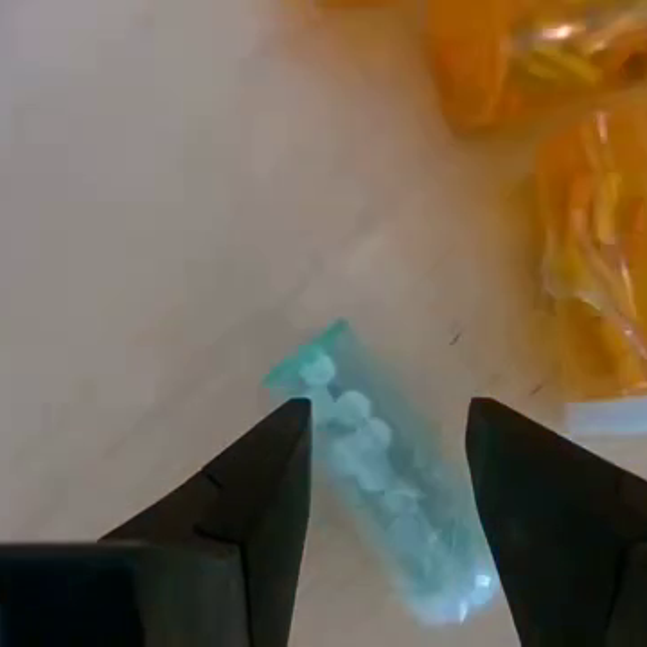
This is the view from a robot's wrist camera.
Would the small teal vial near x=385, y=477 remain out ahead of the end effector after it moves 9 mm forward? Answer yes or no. yes
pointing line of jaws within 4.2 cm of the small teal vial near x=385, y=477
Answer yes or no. yes
